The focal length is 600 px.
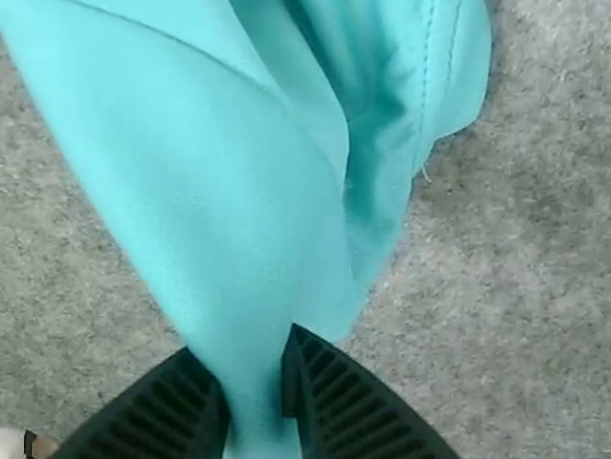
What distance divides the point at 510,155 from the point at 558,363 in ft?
0.28

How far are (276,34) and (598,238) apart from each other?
12.7cm

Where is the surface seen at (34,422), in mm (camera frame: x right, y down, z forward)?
(-108, 77, 241)

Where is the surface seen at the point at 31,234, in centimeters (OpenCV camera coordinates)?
(-9.5, 0.2, 21.0)

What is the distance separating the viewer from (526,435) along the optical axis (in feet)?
0.79

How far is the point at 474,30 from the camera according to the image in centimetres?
16.9

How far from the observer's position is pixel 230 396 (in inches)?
4.71

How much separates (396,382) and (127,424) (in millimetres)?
155

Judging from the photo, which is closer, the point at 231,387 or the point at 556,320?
the point at 231,387

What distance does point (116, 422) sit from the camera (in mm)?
94

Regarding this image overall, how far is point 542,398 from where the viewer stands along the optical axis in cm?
23.4

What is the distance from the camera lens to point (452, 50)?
16.5 cm

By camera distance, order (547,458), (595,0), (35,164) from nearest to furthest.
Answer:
(595,0) → (35,164) → (547,458)

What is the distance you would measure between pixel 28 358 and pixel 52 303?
0.03m

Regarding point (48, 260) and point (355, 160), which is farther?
point (48, 260)

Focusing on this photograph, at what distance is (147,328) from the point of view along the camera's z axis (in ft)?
0.74

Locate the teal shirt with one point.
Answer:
[230, 144]

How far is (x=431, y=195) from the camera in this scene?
0.20 m
